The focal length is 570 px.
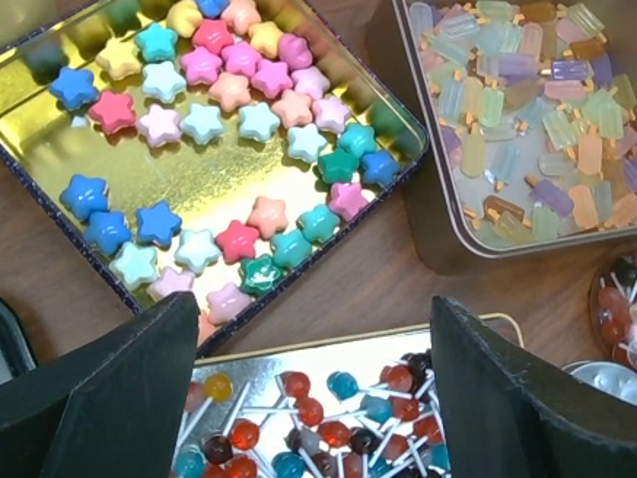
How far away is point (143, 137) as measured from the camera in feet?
1.040

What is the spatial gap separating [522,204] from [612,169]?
71 millimetres

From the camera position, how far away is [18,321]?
26.7 cm

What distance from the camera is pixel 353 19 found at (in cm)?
37.2

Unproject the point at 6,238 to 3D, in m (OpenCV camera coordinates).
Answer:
(-0.160, -0.001, 0.298)

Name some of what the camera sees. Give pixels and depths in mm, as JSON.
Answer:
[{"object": "gold square tin", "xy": [9, 130], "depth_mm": 299}]

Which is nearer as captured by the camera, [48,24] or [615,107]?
[48,24]

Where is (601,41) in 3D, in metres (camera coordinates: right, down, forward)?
(0.207, -0.145, 0.399)

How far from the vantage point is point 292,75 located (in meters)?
0.336

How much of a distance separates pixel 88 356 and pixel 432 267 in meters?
0.259

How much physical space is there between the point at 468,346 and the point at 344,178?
0.223m

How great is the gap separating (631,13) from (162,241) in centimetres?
34.3

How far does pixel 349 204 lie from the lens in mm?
317

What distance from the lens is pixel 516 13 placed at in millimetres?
392

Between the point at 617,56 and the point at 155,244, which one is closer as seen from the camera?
the point at 155,244

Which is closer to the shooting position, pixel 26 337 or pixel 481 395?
pixel 481 395

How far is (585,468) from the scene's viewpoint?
5.7 centimetres

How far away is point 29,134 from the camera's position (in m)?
0.302
